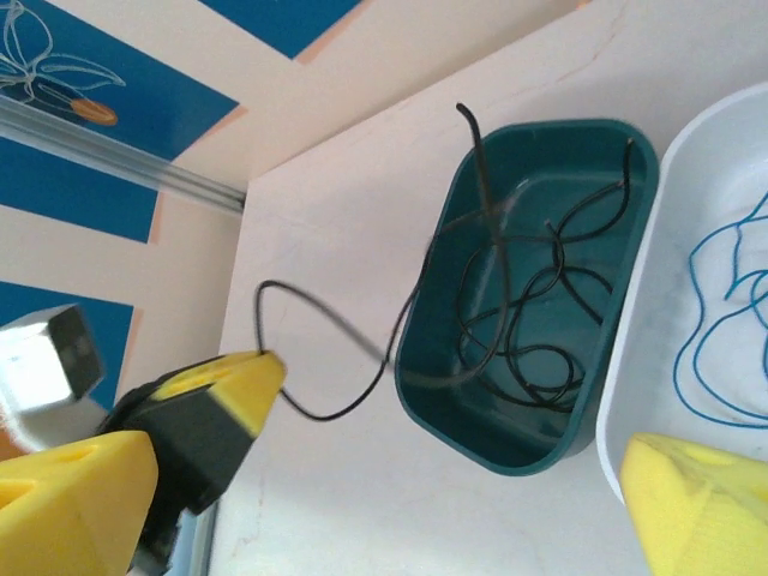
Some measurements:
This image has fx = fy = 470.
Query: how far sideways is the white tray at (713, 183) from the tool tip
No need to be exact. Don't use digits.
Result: right: two hundred seven millimetres
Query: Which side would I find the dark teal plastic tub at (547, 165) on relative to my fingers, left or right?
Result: right
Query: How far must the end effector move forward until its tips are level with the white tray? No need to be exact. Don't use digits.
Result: two hundred twenty-eight millimetres
